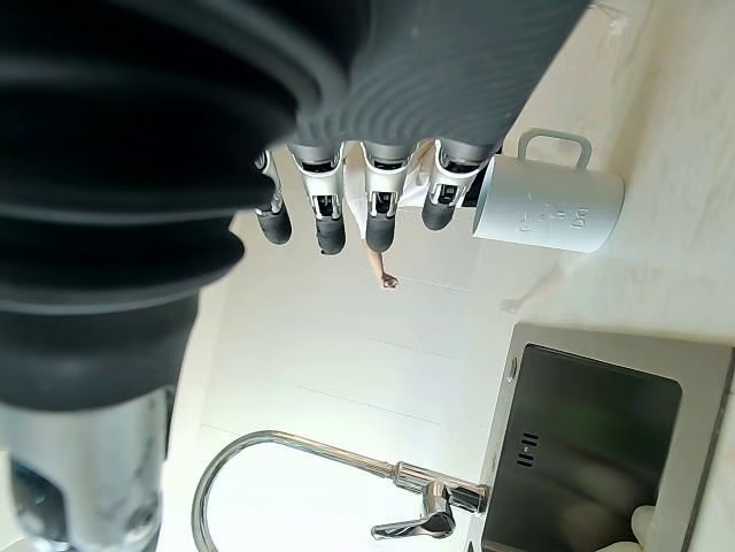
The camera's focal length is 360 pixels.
1. Checking: how far is the point at (383, 245) from my camera right now? Roughly is fine.
18 cm.
2. Checking: how far is the point at (616, 128) from my camera right now? Roughly is fine.
36 cm.
3. Checking: how far is the point at (710, 403) from my camera right now? Roughly is fine.
18 cm.
4. Checking: how far is the point at (613, 262) from my camera right now? Roughly is fine.
31 cm.
5. Checking: how far is the point at (517, 181) from my camera right now? Roughly is fine.
33 cm.
6. Checking: how far is the point at (719, 520) from my camera right now? Roughly is fine.
15 cm.
7. need distance the point at (616, 128) to the point at (719, 520)
Roughly is fine.
36 cm.
